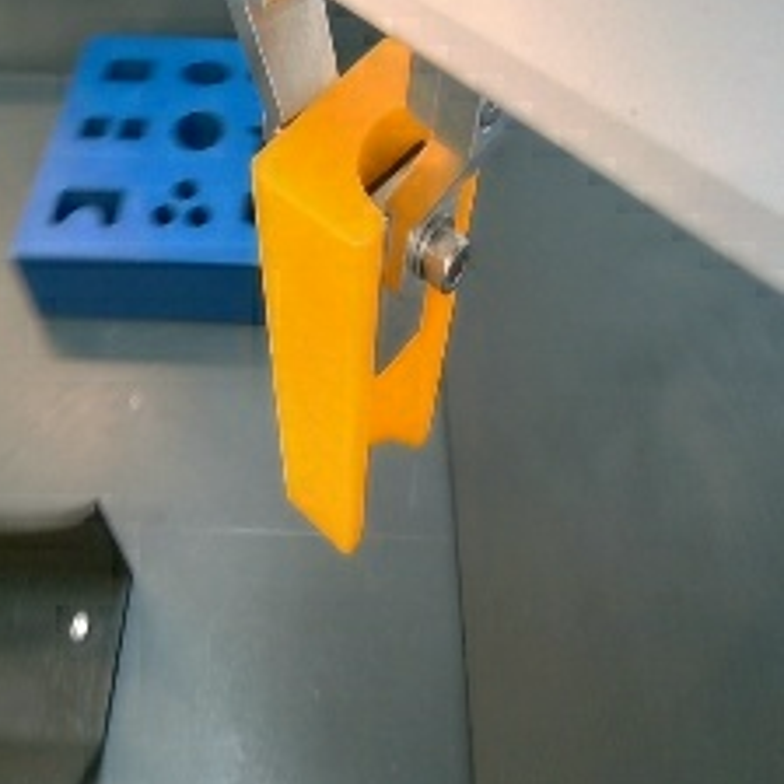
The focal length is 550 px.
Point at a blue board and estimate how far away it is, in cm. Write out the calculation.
Position in the image: (141, 201)
Endpoints: (138, 40), (138, 316)
Span in pixels = 316 − 40 = 276 px
Actual span ≈ 23.1 cm
Depth = focal length × actual span / span in pixels = 550 × 23.1 / 276 = 46.0 cm
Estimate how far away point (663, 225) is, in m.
0.314
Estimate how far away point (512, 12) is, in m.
0.072
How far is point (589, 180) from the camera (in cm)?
36.7
